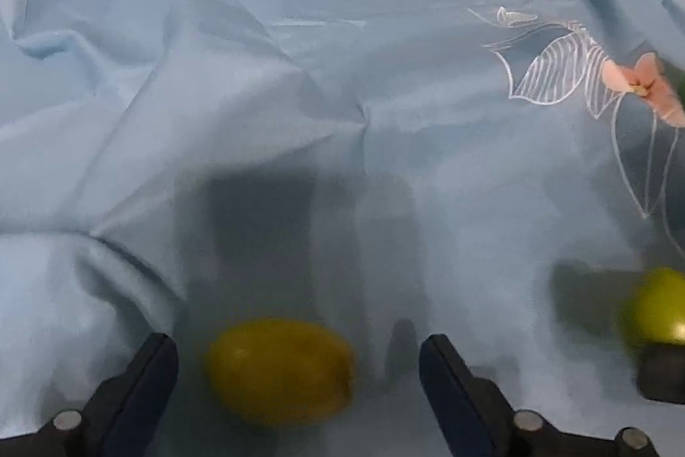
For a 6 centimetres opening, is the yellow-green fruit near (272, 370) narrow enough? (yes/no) Yes.
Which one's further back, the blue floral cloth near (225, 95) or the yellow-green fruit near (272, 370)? From the camera's viewpoint, the farther of the blue floral cloth near (225, 95) and the yellow-green fruit near (272, 370) is the blue floral cloth.
